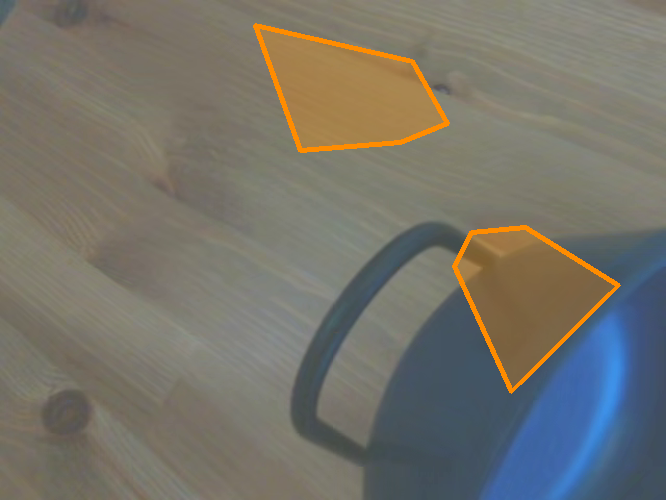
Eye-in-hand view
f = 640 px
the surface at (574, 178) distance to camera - 231 mm
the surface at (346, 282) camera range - 253 mm
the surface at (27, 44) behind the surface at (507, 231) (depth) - 127 mm
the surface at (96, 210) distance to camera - 310 mm
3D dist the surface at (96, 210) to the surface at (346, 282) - 136 mm
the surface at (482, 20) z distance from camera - 261 mm
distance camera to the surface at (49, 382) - 292 mm
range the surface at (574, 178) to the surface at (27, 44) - 302 mm
